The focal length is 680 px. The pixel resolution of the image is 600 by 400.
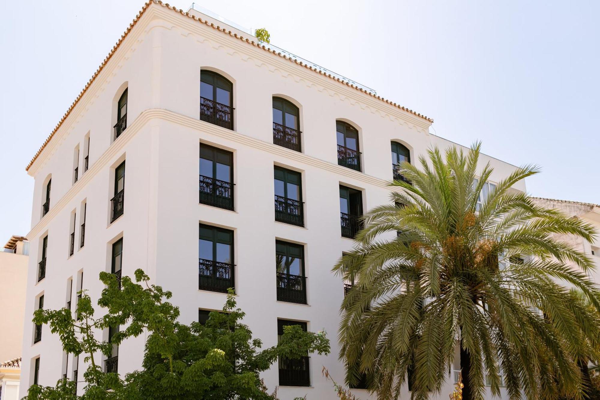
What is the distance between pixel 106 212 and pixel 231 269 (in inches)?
192

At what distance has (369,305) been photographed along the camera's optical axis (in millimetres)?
21547

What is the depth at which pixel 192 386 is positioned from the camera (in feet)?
46.1

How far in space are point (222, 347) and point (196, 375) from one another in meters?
1.67

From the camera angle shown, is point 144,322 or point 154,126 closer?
point 144,322

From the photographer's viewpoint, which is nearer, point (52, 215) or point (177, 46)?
point (177, 46)

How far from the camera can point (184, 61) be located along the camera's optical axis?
22016 millimetres

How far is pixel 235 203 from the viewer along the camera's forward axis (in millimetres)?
21719

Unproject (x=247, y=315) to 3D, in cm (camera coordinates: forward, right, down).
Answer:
(2062, -159, 352)

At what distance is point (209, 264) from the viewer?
20531 mm

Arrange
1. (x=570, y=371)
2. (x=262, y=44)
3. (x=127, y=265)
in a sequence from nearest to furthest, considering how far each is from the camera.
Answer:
(x=570, y=371), (x=127, y=265), (x=262, y=44)

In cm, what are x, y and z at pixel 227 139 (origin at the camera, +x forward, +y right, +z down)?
(2220, -237, -198)

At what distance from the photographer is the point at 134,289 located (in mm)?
14727

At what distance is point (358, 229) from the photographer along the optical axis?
2525cm

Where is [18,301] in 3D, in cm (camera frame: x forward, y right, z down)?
(3956, -1647, 591)

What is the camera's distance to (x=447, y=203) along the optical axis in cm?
1948

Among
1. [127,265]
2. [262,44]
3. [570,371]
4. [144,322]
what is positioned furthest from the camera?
[262,44]

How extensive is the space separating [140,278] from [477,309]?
352 inches

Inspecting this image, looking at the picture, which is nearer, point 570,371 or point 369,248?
point 570,371

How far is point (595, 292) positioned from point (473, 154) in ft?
17.0

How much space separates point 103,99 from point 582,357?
59.0ft

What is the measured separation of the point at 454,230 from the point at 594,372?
11787 millimetres

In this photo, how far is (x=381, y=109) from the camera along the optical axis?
27.8m
